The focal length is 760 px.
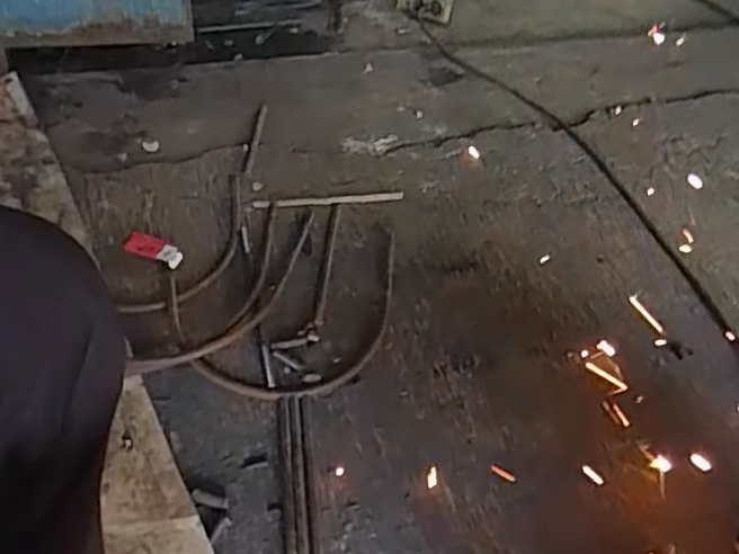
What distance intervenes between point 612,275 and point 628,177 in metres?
0.272

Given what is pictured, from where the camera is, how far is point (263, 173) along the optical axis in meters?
1.143

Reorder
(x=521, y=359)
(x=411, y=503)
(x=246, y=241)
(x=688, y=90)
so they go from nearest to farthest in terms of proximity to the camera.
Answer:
(x=411, y=503) → (x=521, y=359) → (x=246, y=241) → (x=688, y=90)

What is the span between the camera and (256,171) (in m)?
1.146

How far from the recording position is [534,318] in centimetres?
99.2

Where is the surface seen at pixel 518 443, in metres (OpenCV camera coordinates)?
(0.166, 0.184, 0.839)

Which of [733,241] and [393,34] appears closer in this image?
[733,241]

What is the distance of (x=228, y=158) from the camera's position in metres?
1.177

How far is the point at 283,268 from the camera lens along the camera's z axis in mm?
992

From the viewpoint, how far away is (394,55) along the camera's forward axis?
1483 mm

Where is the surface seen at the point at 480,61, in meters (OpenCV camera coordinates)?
(0.222, -0.431, 1.514)

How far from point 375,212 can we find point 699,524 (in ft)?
1.977

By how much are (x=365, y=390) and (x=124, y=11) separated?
814 mm

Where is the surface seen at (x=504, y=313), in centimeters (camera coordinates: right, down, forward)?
(17.8, 4.8, 99.9)

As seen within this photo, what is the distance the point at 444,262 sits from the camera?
41.79 inches

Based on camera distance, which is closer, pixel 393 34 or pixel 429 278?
pixel 429 278

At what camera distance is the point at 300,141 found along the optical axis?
1.210 m

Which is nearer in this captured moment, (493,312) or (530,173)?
(493,312)

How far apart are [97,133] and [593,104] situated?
0.926m

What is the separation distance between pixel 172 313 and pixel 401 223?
358mm

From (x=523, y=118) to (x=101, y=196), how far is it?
0.732 metres

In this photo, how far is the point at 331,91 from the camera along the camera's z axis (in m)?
1.345

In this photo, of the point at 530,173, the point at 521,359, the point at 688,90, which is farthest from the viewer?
the point at 688,90
